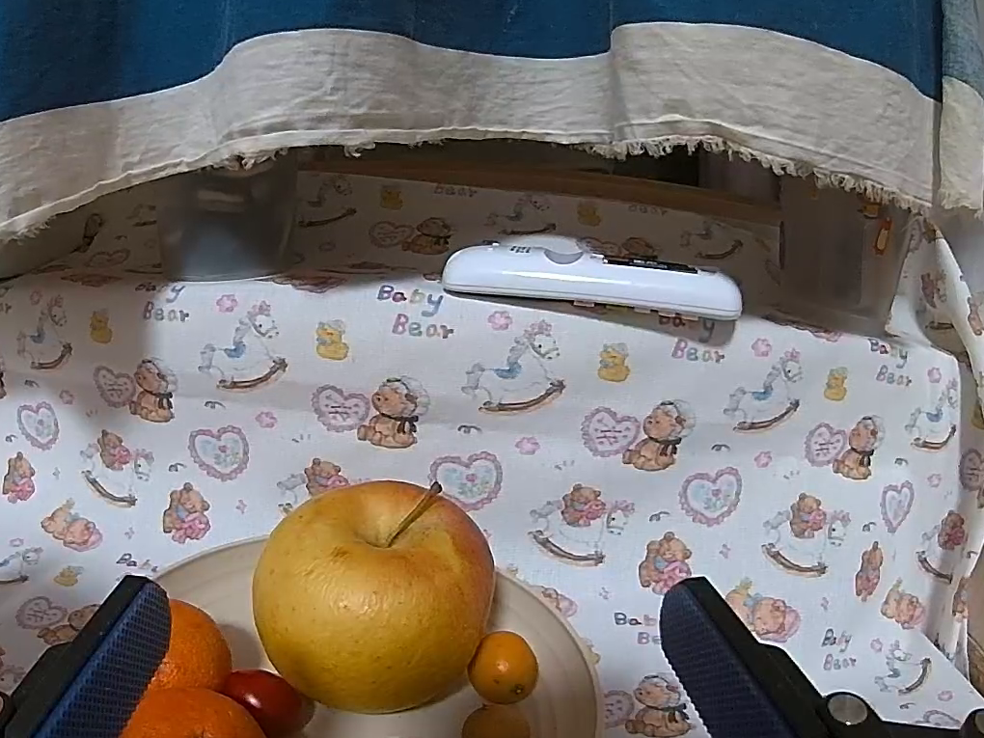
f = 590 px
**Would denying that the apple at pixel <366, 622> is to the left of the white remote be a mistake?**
yes

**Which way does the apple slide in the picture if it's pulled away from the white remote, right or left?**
left

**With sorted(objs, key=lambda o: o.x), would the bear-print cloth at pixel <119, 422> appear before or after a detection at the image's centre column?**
before

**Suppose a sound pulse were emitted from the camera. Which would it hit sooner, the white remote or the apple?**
the apple

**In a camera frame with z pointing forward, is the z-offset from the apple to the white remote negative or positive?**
positive

